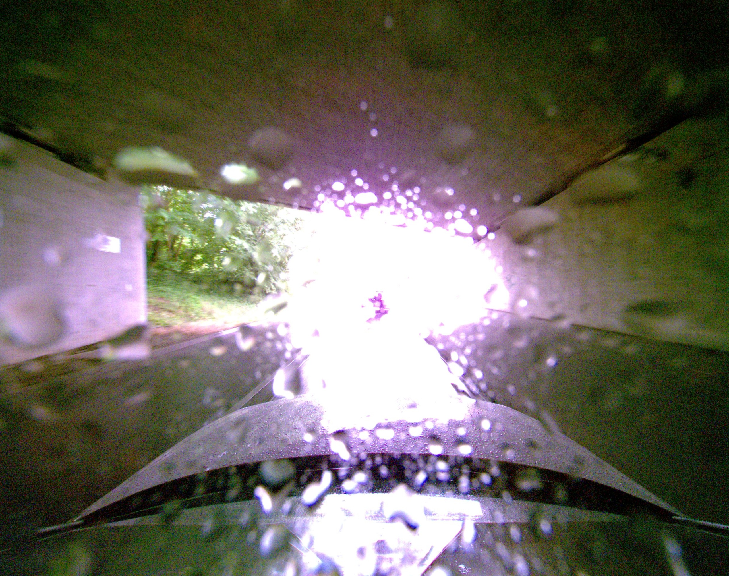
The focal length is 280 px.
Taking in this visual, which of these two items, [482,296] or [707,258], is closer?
[707,258]

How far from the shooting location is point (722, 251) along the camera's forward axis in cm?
494

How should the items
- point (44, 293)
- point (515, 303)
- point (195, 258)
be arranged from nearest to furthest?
point (44, 293)
point (515, 303)
point (195, 258)

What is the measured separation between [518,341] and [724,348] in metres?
3.33

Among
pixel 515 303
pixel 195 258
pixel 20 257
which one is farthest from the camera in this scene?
pixel 195 258

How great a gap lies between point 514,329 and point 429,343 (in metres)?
3.02

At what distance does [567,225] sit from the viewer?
8851 mm

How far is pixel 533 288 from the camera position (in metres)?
10.8

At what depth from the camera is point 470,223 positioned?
550 inches

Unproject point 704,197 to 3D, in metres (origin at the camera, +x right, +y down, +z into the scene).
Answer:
(6.51, -1.71, 5.16)

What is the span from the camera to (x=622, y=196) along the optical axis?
6.86m

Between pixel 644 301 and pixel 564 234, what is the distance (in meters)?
3.28

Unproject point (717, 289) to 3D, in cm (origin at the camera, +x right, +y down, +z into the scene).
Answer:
(657, 3, 503)

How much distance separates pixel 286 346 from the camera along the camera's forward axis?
7.13 meters

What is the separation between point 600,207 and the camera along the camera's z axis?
7.50 meters

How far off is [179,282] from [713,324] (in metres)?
19.4

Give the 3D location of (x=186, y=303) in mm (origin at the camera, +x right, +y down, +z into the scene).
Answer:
(-8596, 750, 13513)

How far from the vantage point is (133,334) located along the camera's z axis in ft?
28.7

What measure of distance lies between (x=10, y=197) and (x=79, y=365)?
3873 millimetres

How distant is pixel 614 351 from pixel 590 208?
469 cm

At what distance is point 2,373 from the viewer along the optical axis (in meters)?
4.99

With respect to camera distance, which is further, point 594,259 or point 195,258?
point 195,258

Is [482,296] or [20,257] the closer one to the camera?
[20,257]
